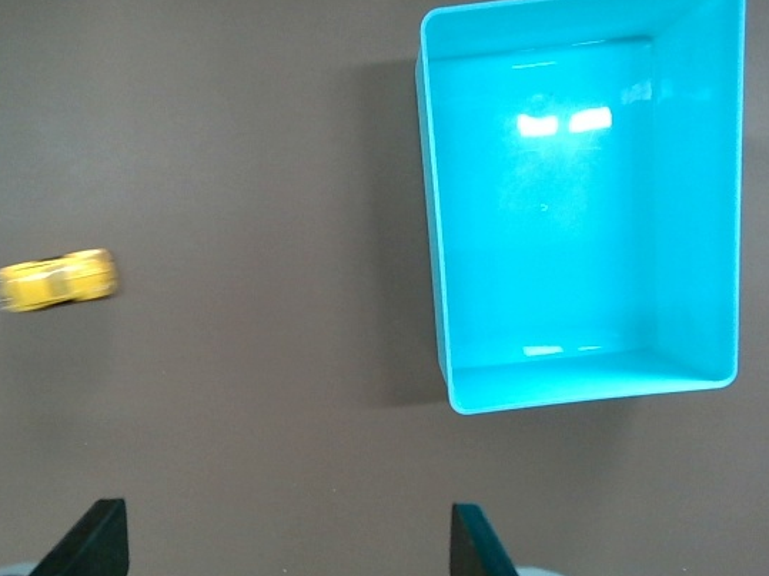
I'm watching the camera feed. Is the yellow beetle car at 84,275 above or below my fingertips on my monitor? above
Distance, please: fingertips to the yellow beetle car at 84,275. 44.6 cm
